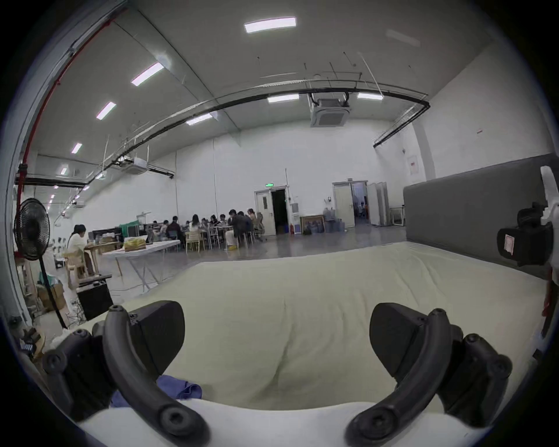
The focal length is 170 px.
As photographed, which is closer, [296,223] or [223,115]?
[223,115]

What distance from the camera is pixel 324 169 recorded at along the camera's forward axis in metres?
7.05

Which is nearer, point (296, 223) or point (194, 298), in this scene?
point (194, 298)

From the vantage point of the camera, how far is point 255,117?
247.66 inches

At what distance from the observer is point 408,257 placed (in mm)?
841

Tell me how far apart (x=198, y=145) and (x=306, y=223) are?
22.229ft

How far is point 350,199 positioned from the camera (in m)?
7.04

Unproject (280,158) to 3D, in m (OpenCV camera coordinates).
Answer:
(0.047, -3.001, 7.192)

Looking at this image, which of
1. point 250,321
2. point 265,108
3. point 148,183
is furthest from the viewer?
point 148,183

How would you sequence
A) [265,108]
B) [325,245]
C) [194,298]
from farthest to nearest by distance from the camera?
[265,108] → [325,245] → [194,298]

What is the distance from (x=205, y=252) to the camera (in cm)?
477.6

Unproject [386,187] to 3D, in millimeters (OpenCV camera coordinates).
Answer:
(4406, -1505, 5821)

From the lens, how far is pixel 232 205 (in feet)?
24.48

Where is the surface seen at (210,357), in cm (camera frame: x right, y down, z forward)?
(-18.3, 35.5, 32.2)

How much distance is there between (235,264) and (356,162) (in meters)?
7.57

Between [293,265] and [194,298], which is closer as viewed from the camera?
[194,298]

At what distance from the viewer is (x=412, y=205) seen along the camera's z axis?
3.645ft

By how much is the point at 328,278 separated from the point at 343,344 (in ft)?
1.59

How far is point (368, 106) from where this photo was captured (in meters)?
5.52

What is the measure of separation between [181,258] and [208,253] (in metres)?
0.83

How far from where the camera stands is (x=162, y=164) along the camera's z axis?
7.56 metres

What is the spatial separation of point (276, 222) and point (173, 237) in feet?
14.74

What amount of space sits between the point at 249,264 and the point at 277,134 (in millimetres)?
7448
